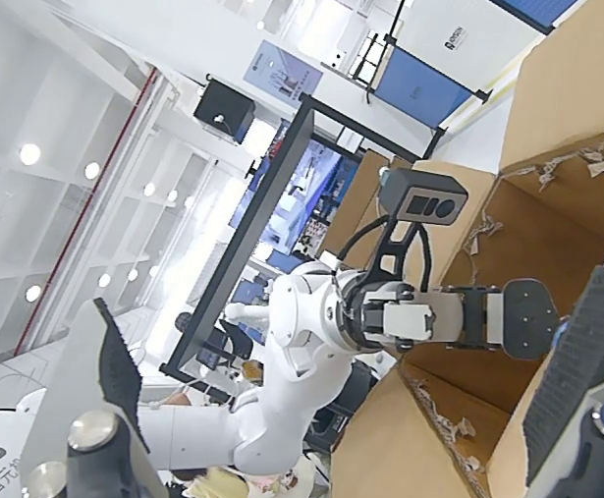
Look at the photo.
**Question:** distance from camera to the spot at (603, 241) in centimeters? Leave out the unit.
**Answer:** 47.8

**Question:** distance from camera to the spot at (507, 270) in centimeters? Leave out the unit.
**Answer:** 49.1

**Question:** distance from camera to the spot at (593, 316) in centimeters? Leave out the unit.
**Answer:** 8.5

**Question:** distance from camera to the spot at (127, 303) in centimeters? Leave out the unit.
**Answer:** 690.3

**Question:** distance from camera to the spot at (152, 301) in centimeters? Leave out the unit.
**Answer:** 694.0

**Question:** distance from camera to the spot at (10, 491) in centimeters? Leave out the unit.
**Answer:** 38.1

